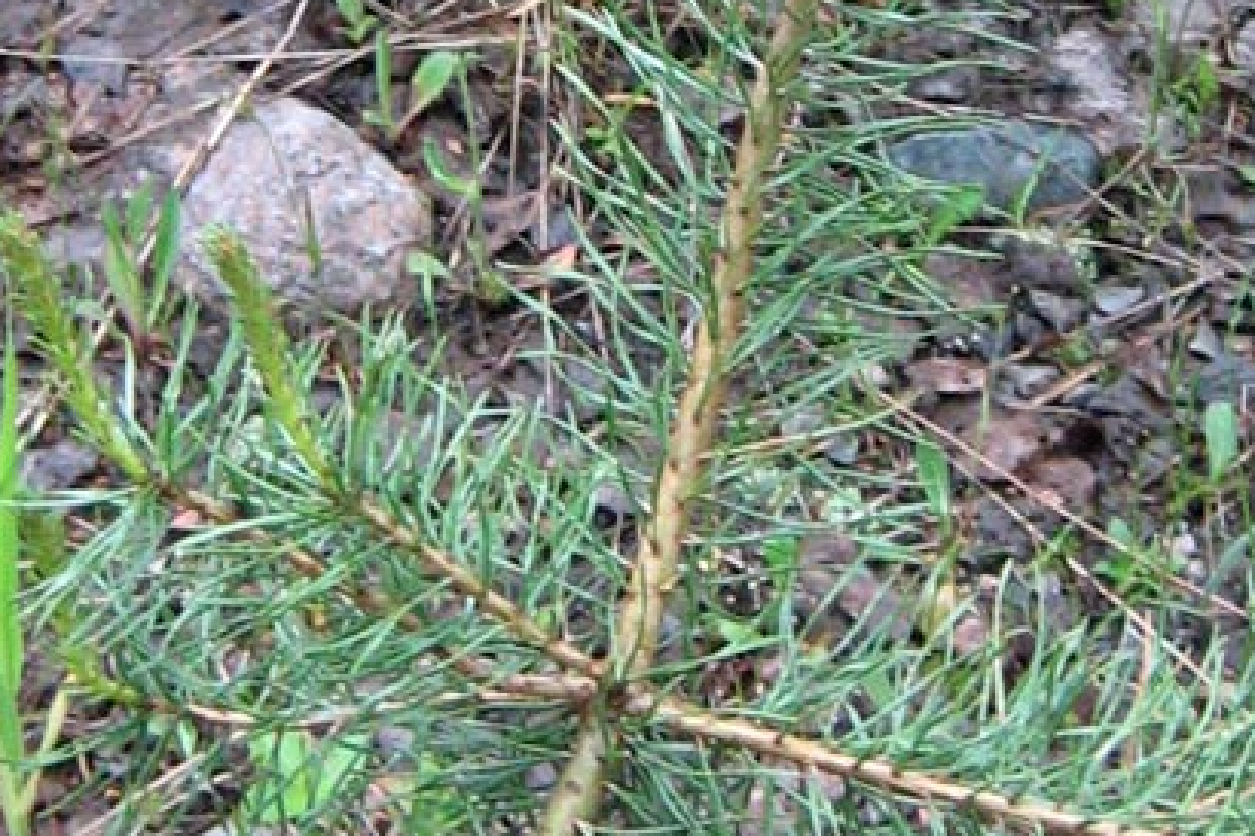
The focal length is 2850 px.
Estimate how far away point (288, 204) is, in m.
2.729
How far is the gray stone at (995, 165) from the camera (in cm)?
278.7
